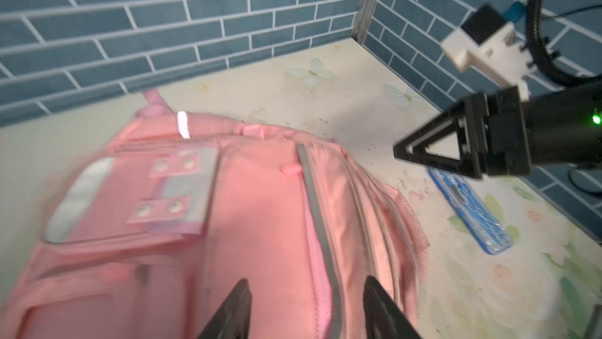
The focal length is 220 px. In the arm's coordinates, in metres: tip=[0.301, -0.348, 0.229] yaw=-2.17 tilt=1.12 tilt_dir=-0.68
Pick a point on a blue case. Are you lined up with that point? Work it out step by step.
Blue case: at (495, 240)
Where the gripper would land if it went straight down: (281, 312)
Gap right in the image ≈ 0.339 m
Gap up in the image ≈ 0.094 m
Image right, in the arm's axes = (cos(yaw), sin(yaw)) = (cos(-2.17), sin(-2.17)) = (-0.564, -0.826)
Image up, in the arm's axes = (-sin(yaw), cos(yaw)) = (0.826, -0.564)
Move = gap right · image right + gap up · image up = 0.339 · (-0.564, -0.826) + 0.094 · (0.826, -0.564) = (-0.114, -0.333) m
Goal = tip + move = (0.301, -0.348) + (-0.114, -0.333) = (0.187, -0.681) m
Distance to move = √((-0.114)² + (-0.333)²) = 0.352 m
Lined up (within 0.02 m)? 0.352 ≥ 0.02, so no
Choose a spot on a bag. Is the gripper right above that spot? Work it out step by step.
Bag: at (209, 200)
Where the gripper would land if it went straight down: (281, 312)
Gap right in the image ≈ -0.081 m
Gap up in the image ≈ 0.096 m
Image right, in the arm's axes = (cos(yaw), sin(yaw)) = (cos(-2.17), sin(-2.17)) = (-0.564, -0.826)
Image up, in the arm's axes = (-sin(yaw), cos(yaw)) = (0.826, -0.564)
Move = gap right · image right + gap up · image up = -0.081 · (-0.564, -0.826) + 0.096 · (0.826, -0.564) = (0.125, 0.013) m
Goal = tip + move = (0.301, -0.348) + (0.125, 0.013) = (0.426, -0.335) m
Distance to move = √(0.125² + 0.013²) = 0.126 m
Lined up (within 0.02 m)? 0.126 ≥ 0.02, so no
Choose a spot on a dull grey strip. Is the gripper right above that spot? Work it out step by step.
Dull grey strip: at (312, 195)
Where the gripper would land if it went straight down: (281, 312)
Gap right in the image ≈ 0.030 m
Gap up in the image ≈ 0.103 m
Image right, in the arm's axes = (cos(yaw), sin(yaw)) = (cos(-2.17), sin(-2.17)) = (-0.564, -0.826)
Image up, in the arm's axes = (-sin(yaw), cos(yaw)) = (0.826, -0.564)
Move = gap right · image right + gap up · image up = 0.030 · (-0.564, -0.826) + 0.103 · (0.826, -0.564) = (0.068, -0.083) m
Goal = tip + move = (0.301, -0.348) + (0.068, -0.083) = (0.369, -0.431) m
Distance to move = √(0.068² + (-0.083)²) = 0.107 m
Lined up (within 0.02 m)? 0.107 ≥ 0.02, so no
